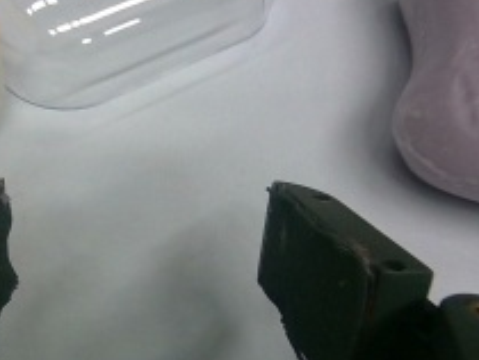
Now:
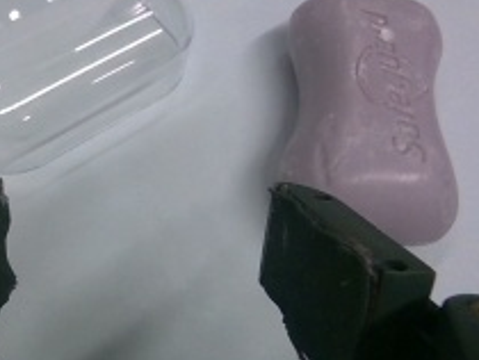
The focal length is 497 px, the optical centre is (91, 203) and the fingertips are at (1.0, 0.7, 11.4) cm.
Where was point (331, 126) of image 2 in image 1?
[474, 57]
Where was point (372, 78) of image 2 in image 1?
out of view
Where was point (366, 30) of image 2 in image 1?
out of view
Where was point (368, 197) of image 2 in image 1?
out of view
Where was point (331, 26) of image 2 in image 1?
out of view
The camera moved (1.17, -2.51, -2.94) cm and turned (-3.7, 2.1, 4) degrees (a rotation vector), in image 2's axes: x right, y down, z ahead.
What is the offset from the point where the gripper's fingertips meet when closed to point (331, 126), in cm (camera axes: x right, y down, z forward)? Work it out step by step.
In image 1: (474, 57)
Lens distortion: small
With the camera's turn undone = (474, 57) rotated by (3.7, -2.1, -4) degrees = (442, 0)
Parallax in y = 0 - 126 = -126 px
Pixels from centre = 0 - 203 = -203 px
Depth = (focal length × move down - pixels from centre × move ahead) / parallax = (497 × (-2.51) - (-203) × (-2.94)) / (-126) = (-1247.47 - 596.82) / (-126) = -1844.29 / (-126) = 14.6 cm
Right of the camera = (x - centre x) × depth / focal length = (331 - 91) × 14.6 / 497 = 7.1 cm
Down from the camera = (y - centre y) × depth / focal length = (126 - 203) × 14.6 / 497 = -2.3 cm
Offset = (right, down, depth) - fingertips = (7.1, -2.3, 14.6) - (1.0, 0.7, 11.4) = (6.1, -3.0, 3.2) cm
Would the fingertips close on that exact spot? no
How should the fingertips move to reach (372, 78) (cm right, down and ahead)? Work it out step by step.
In image 1: out of view, so can't triangulate
Estimated depth ≈ 14.9 cm
Right of the camera = (x - centre x) × depth / focal length = (372 - 91) × 14.9 / 497 = 8.4 cm
Down from the camera = (y - centre y) × depth / focal length = (78 - 203) × 14.9 / 497 = -3.7 cm
Offset = (right, down, depth) - fingertips = (8.4, -3.7, 14.9) - (1.0, 0.7, 11.4) = (7.4, -4.4, 3.5) cm
Would the fingertips close on that exact spot? no
